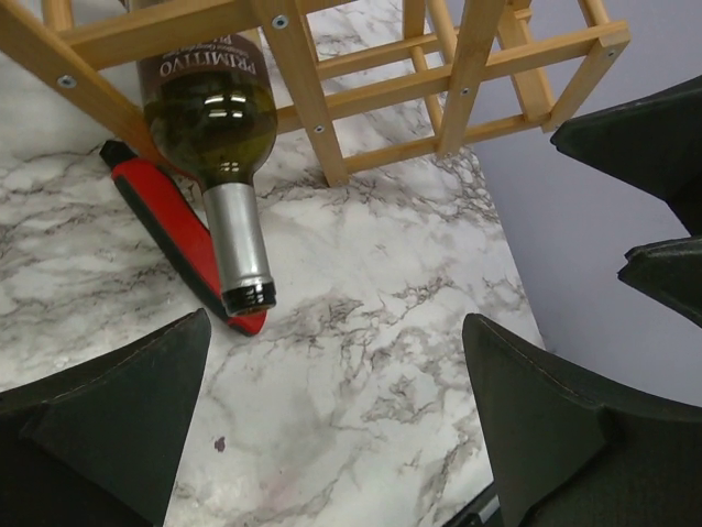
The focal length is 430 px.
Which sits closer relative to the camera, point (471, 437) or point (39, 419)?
point (39, 419)

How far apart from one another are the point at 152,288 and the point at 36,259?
65 millimetres

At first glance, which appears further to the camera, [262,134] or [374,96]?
[374,96]

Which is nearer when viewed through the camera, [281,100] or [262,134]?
[262,134]

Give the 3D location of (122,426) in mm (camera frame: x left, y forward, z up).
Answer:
(50, 93, -36)

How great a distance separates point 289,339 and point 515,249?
1.381 ft

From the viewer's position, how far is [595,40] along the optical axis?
28.9 cm

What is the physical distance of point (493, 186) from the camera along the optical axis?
2.109ft

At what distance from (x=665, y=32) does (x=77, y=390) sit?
628mm

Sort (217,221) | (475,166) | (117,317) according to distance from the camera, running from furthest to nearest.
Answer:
(475,166)
(117,317)
(217,221)

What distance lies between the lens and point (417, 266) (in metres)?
0.458

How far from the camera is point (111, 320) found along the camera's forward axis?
262 mm

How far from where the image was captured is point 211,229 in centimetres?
23.4

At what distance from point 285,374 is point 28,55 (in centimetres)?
23.9

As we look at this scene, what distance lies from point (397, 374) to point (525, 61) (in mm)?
272

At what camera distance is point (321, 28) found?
0.482 metres

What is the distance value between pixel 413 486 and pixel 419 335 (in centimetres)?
13.7

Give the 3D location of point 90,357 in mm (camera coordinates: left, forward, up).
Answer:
(151, 249, -54)

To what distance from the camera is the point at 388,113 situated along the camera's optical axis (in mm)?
512

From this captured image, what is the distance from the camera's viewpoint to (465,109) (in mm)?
321

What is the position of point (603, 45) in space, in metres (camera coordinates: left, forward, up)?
(-0.169, 0.286, 0.146)

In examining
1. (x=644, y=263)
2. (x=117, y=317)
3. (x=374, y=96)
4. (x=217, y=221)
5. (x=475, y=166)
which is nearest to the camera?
(x=644, y=263)

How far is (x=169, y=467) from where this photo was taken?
11.7 cm
